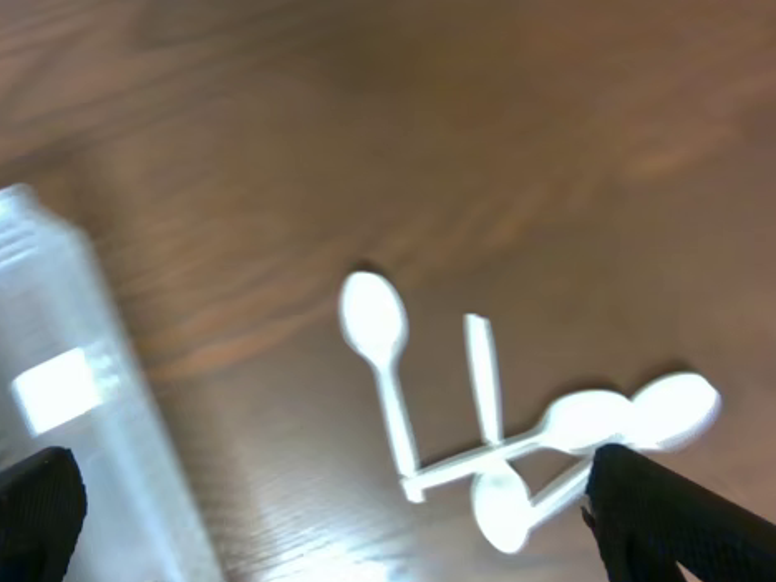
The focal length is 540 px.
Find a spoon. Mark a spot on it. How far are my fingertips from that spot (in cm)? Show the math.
Where the fingertips would meet: at (323, 490), depth ≈ 9.5 cm
Spoon: at (372, 312), depth ≈ 39.4 cm
Ahead = object depth - fingertip depth = 39.4 - 9.5 = 29.9 cm
Right of the fingertips ≈ 3.5 cm
Down from the fingertips ≈ -2.0 cm
Straight-line distance = sqrt(ahead^2 + right^2 + down^2) = sqrt(29.9^2 + 3.5^2 + (-2.0)^2) = 30.2 cm
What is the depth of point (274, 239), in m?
0.40
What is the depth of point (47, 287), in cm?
40.2
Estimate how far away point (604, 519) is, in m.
0.09
